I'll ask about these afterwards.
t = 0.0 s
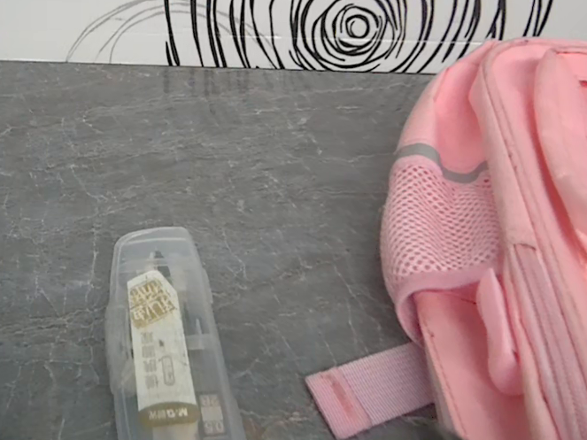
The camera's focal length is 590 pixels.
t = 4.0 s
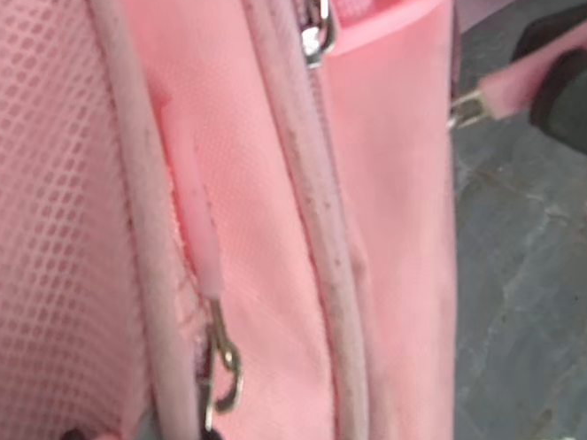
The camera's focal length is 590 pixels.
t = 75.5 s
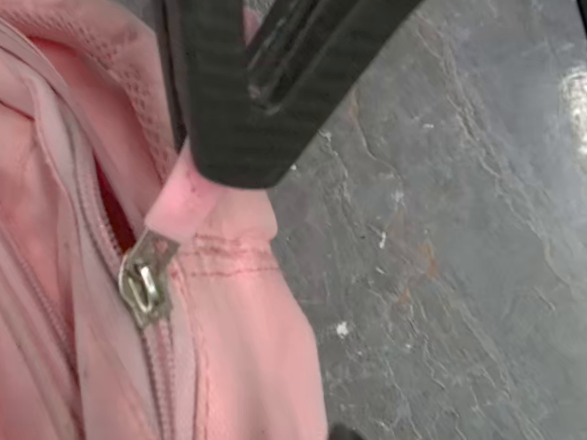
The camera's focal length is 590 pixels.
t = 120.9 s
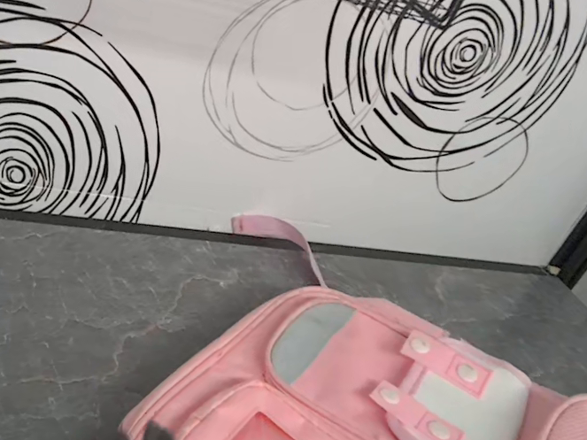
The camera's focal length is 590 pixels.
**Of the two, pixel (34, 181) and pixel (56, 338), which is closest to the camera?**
Pixel (56, 338)

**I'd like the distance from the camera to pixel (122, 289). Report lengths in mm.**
545 mm

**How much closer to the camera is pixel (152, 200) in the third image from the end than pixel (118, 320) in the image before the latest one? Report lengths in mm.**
41 mm

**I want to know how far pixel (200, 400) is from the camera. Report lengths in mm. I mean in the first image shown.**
250 mm

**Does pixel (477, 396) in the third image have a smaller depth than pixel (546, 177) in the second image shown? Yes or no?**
No

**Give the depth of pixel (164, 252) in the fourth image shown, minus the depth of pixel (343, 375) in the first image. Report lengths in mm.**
329 mm

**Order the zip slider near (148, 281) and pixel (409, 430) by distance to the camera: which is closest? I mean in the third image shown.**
The zip slider near (148, 281)

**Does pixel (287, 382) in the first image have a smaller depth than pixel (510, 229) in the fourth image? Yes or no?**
Yes

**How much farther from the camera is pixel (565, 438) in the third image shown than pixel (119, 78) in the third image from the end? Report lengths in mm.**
171 mm

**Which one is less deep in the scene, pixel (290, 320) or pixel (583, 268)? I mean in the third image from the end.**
Pixel (290, 320)

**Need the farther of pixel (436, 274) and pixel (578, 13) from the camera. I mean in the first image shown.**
Pixel (578, 13)

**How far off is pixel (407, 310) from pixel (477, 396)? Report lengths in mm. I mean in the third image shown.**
37 mm

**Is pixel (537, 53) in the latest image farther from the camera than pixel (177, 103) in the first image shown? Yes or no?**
Yes

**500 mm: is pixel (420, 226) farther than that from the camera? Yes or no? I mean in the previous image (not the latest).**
No

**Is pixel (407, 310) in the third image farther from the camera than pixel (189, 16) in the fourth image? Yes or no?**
No

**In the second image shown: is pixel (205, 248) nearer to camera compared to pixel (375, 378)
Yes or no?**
Yes

